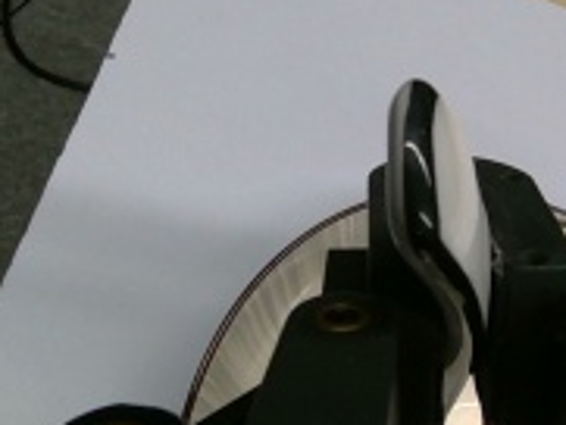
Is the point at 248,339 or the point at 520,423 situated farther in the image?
the point at 248,339

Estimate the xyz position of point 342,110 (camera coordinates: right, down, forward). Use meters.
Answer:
(0.023, -0.038, 0.252)

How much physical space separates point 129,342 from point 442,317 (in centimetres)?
13.0

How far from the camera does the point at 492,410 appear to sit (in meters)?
0.09

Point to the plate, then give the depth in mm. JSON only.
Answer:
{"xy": [276, 295], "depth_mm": 180}

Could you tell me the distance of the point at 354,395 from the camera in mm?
65

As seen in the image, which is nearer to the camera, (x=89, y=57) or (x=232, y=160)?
(x=232, y=160)

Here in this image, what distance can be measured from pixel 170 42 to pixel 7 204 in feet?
2.42

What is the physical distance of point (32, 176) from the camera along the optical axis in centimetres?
95.0

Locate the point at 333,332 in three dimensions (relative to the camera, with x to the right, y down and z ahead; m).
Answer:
(0.006, 0.013, 0.075)

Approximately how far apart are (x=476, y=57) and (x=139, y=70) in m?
0.13

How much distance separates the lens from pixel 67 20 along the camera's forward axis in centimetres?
108.6

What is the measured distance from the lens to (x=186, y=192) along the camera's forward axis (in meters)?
0.23

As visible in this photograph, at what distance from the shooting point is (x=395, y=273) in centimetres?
8.6

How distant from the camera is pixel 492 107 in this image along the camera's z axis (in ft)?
0.87

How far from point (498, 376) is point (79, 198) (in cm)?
16.2

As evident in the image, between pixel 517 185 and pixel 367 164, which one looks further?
pixel 367 164

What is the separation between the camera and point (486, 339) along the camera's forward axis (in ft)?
0.28
